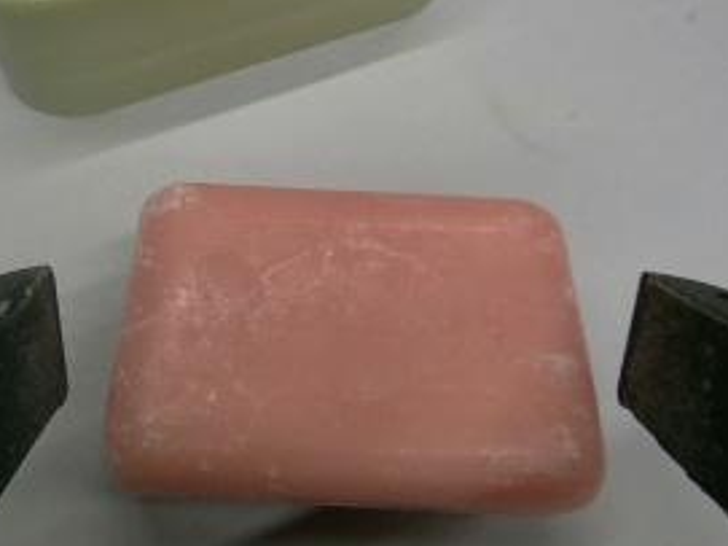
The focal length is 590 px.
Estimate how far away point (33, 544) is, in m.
0.104
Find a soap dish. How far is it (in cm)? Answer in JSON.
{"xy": [122, 14], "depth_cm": 12.6}
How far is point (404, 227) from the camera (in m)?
0.100
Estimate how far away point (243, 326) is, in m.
0.092
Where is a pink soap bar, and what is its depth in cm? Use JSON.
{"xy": [355, 367], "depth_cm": 8.9}
